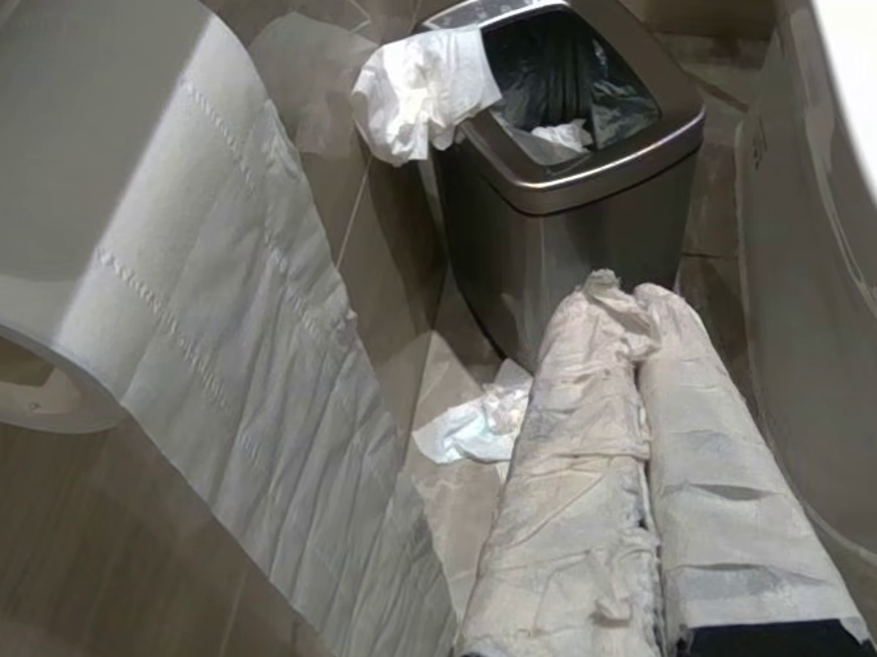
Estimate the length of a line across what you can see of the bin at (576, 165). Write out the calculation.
True size ≈ 22.6 cm
Endpoints: (439, 191), (700, 143)
Size in the image = √((700 - 439)² + (191 - 143)²) = 265 px
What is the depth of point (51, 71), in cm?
21.2
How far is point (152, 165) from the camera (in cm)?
21.8
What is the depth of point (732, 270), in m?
0.958
